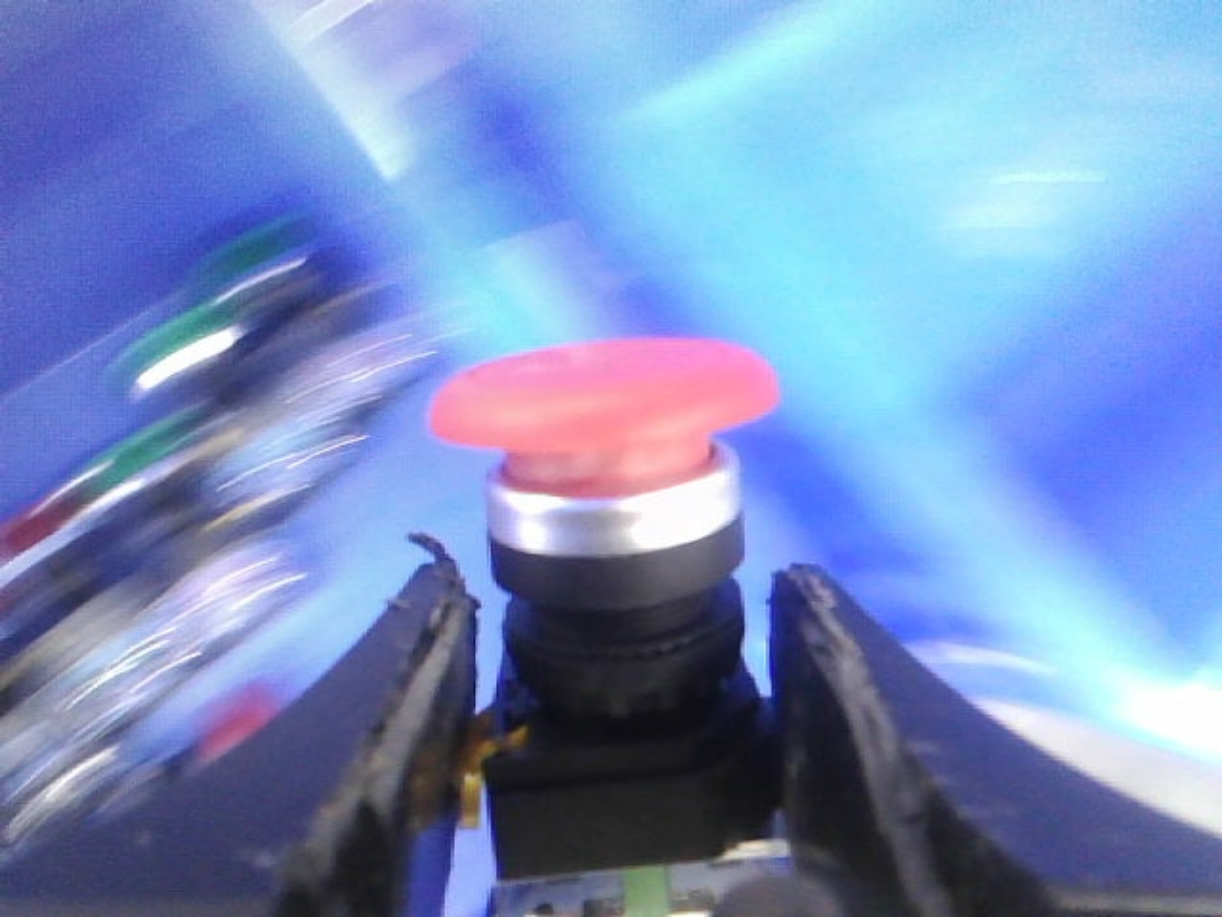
[request] How long is the red button near <600, 419> please? A rough figure will do.
[reply] Roughly 3 centimetres
